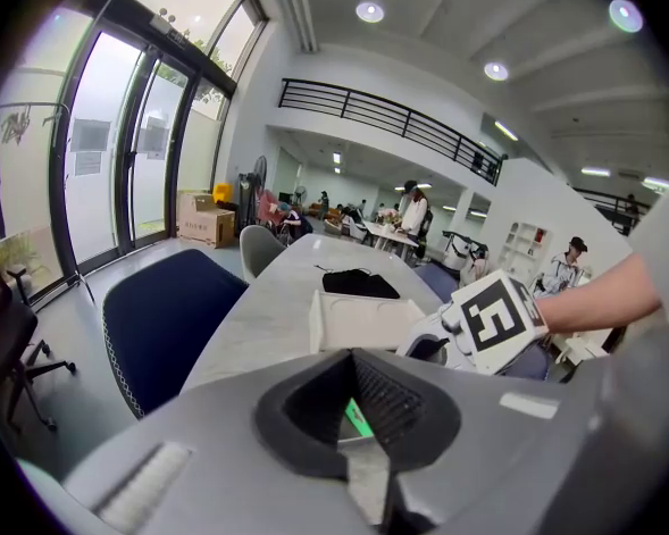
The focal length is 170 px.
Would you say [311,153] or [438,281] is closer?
[438,281]

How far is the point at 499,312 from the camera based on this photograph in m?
0.106

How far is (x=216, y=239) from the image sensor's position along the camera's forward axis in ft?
6.948

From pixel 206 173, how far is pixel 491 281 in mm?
3565

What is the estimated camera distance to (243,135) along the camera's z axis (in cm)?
248.6

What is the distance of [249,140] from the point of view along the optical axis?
2686mm

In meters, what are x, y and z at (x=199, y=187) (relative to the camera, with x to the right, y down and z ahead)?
(-2.242, -1.301, 2.284)

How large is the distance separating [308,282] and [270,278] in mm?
114

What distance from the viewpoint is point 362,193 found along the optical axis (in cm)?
504.9

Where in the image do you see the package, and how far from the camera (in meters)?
(357, 420), 0.189 meters

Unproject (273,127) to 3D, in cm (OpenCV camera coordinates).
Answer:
(-144.0, -318.1, 317.0)

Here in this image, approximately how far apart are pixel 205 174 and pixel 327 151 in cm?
319.3

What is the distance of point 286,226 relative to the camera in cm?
296.3

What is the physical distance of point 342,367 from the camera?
0.089 metres

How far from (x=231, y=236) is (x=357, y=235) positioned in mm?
1947

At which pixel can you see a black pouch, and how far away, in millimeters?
(359,282), 551 millimeters

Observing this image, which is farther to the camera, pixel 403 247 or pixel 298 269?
pixel 403 247

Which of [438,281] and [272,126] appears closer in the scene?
[438,281]

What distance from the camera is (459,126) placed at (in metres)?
2.711
